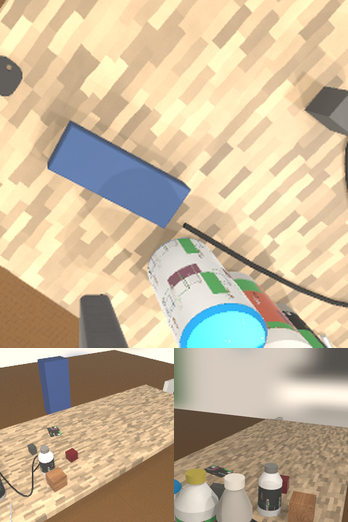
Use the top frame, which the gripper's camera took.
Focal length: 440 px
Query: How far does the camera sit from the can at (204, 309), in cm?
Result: 32.4 cm
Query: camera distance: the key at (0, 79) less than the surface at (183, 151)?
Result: yep
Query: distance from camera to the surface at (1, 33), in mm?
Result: 339 mm
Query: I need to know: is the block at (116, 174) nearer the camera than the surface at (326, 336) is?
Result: yep
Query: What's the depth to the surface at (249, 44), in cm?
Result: 39.9 cm
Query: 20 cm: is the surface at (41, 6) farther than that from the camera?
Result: yep
